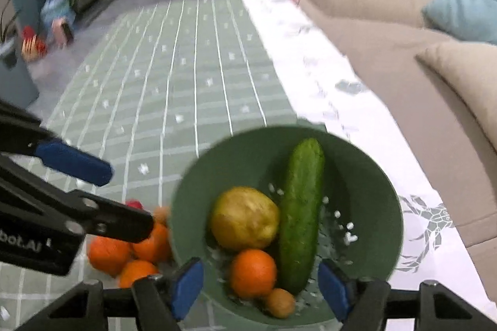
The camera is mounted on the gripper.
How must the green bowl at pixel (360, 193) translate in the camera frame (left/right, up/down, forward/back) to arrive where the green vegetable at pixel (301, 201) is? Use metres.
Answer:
0.063 left, 0.008 down, 0.022 back
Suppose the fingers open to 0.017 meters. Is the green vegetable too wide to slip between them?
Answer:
Yes.
